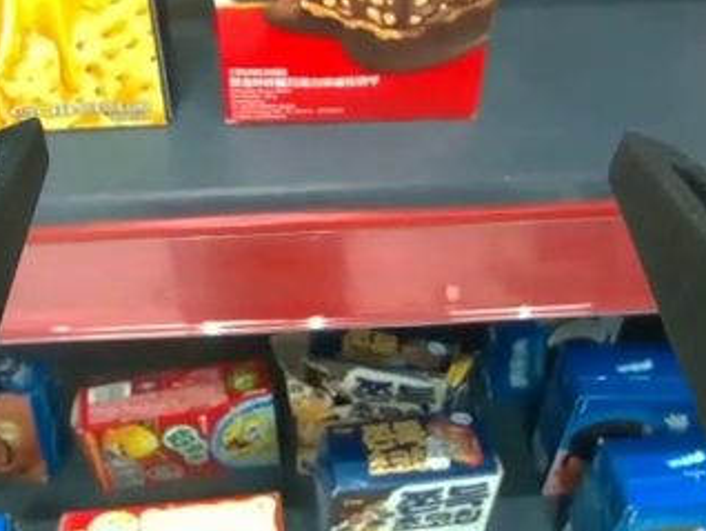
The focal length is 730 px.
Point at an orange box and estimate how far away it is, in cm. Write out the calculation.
Position in the image: (178, 425)
Endpoints: (81, 439), (274, 410)
Span in the image = sqrt((274 - 81)**2 + (439 - 410)**2) = 195 px
Physical span ~ 15.6 cm
Distance = focal length * physical span / span in the image = 730 * 15.6 / 195 = 58.4 cm
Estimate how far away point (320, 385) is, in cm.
53.1
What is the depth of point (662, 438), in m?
0.49
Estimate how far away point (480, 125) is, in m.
0.28
